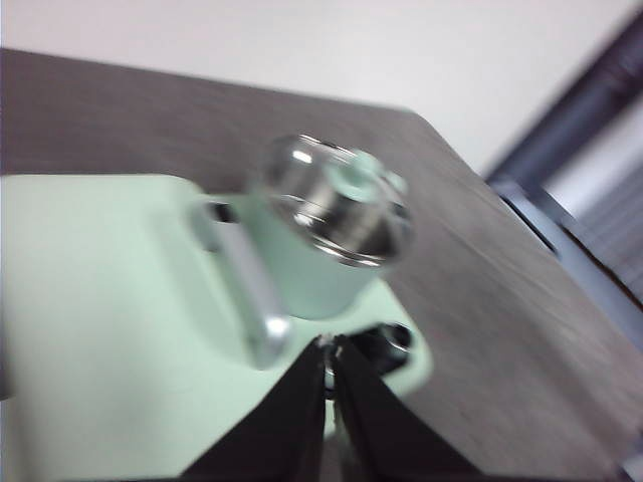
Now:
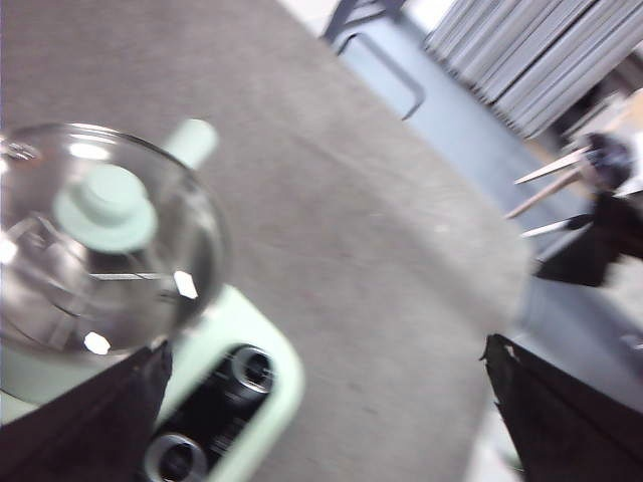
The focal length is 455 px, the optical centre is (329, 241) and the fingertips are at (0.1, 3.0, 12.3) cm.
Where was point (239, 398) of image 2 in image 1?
[382, 354]
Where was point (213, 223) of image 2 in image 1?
[405, 224]
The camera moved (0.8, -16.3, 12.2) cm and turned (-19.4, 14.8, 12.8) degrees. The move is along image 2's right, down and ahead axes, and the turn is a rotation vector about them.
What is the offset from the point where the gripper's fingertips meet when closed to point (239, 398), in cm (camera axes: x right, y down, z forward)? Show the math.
In image 1: (382, 354)
Lens distortion: small
Without the rotation = (382, 354) rotated by (19.4, -14.8, -12.8) degrees = (270, 197)
Parallax in y = 197 - 398 = -201 px
Pixels from centre = 197 - 241 = -44 px
Depth = (focal length * move down - pixels from centre * move ahead) / parallax = (455 * (-16.3) - (-44) * 12.2) / (-201) = (-7416.5 - (-536.8)) / (-201) = -6879.7 / (-201) = 34.2 cm
Right of the camera = (x - centre x) * depth / focal length = (239 - 329) * 34.2 / 455 = -6.8 cm
Down from the camera = (y - centre y) * depth / focal length = (398 - 241) * 34.2 / 455 = 11.8 cm
From the fingertips = (right, down, depth) - fingertips = (-6.8, 11.8, 34.2) - (0.1, 3.0, 12.3) = (-6.9, 8.8, 21.9) cm
If I closed now, would that point be between the fingertips? no
